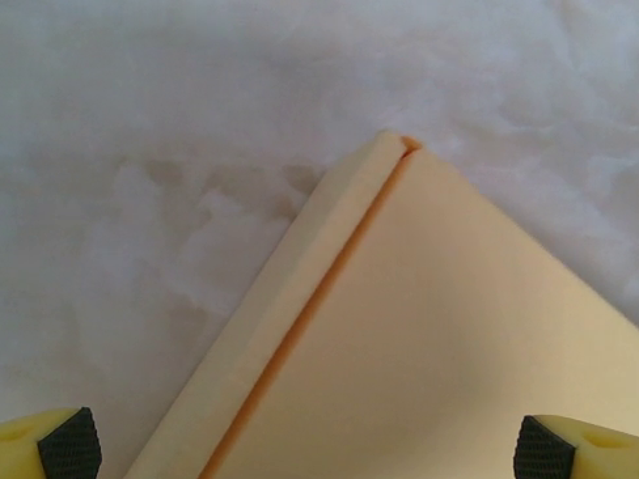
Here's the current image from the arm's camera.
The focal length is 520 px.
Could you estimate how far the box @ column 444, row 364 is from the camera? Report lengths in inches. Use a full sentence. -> Relative to the camera, the box @ column 444, row 364 sits at a depth of 4.4 in.
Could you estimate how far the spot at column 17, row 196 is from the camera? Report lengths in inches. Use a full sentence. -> Relative to the camera, the spot at column 17, row 196 sits at a depth of 4.7 in.
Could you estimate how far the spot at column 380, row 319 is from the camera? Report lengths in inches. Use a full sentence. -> Relative to the camera, the spot at column 380, row 319 sits at a depth of 4.2 in.
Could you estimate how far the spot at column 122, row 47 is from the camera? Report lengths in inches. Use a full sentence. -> Relative to the camera, the spot at column 122, row 47 sits at a depth of 5.1 in.
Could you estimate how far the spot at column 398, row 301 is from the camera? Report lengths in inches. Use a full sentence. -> Relative to the camera, the spot at column 398, row 301 sits at a depth of 4.2 in.
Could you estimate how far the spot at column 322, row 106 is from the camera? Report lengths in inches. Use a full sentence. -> Relative to the camera, the spot at column 322, row 106 sits at a depth of 5.8 in.
